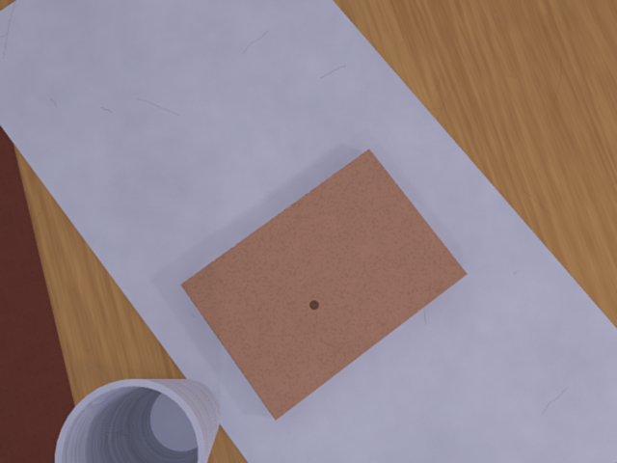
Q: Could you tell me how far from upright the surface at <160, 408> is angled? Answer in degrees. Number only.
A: 90
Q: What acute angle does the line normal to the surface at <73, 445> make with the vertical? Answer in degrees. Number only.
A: 85
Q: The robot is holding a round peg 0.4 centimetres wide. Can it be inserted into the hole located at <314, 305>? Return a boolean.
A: true
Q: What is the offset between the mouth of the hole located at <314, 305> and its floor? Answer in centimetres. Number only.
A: 0.7
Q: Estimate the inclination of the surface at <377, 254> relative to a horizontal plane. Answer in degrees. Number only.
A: 0
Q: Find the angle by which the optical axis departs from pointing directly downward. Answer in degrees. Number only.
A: 9
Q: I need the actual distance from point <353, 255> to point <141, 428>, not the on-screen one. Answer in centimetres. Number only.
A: 16.4
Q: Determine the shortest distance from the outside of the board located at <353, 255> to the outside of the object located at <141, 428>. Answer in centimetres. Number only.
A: 2.2
